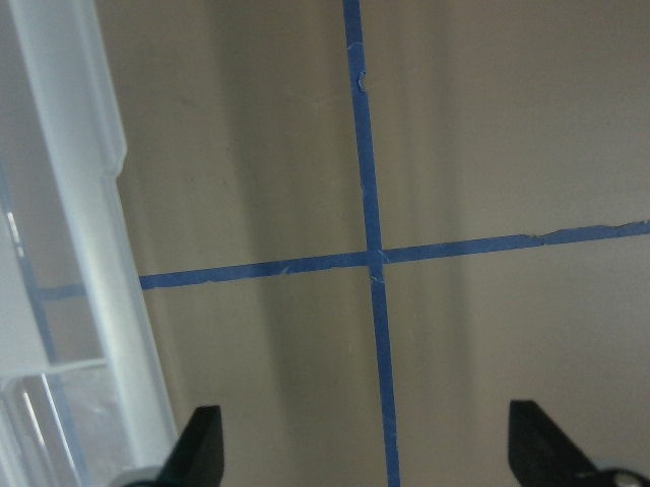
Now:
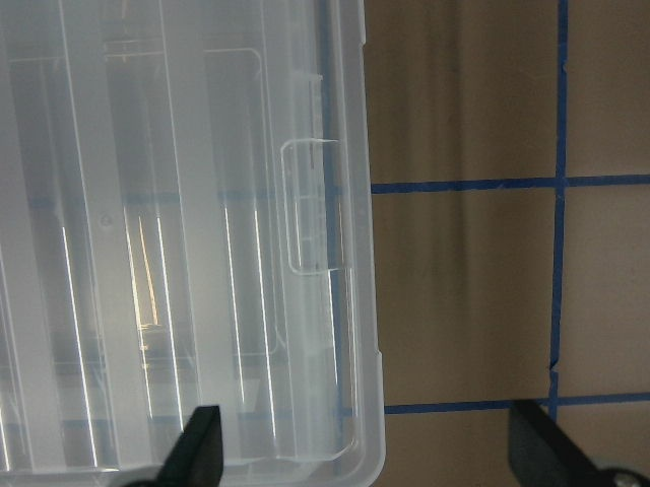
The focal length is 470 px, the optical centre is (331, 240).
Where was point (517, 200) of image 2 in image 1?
[313, 288]
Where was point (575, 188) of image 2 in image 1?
[399, 264]
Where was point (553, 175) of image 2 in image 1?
[363, 248]
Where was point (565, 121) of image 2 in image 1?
[372, 167]
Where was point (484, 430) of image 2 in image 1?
out of view
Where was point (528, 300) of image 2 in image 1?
[348, 420]
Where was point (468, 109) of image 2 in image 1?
[217, 161]
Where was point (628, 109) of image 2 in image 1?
[471, 140]
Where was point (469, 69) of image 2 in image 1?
[208, 99]
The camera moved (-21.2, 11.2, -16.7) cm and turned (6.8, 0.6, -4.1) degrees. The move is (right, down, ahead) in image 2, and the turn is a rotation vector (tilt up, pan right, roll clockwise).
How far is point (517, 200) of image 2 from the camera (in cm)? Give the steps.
Same point in image 1: (313, 288)
Lens distortion: small
With the camera's turn undone = (313, 288) rotated by (-6.8, -0.6, 4.1) degrees = (302, 344)
Shift in x = 302 - 517 = -215 px
Pixels from centre = 302 - 331 = -29 px
Depth = (focal length * move right - pixels from centre * move ahead) / shift = (470 * (-21.2) - (-29) * (-16.7)) / (-215) = (-9964 - 484.3) / (-215) = -10448.3 / (-215) = 48.6 cm
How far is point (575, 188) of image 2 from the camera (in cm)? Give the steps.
Same point in image 1: (399, 264)
Lens distortion: small
With the camera's turn undone = (399, 264) rotated by (-6.8, -0.6, 4.1) degrees = (391, 325)
Shift in x = 391 - 575 = -184 px
Pixels from centre = 391 - 331 = 60 px
Depth = (focal length * move right - pixels from centre * move ahead) / shift = (470 * (-21.2) - 60 * (-16.7)) / (-184) = (-9964 - (-1002)) / (-184) = -8962 / (-184) = 48.7 cm
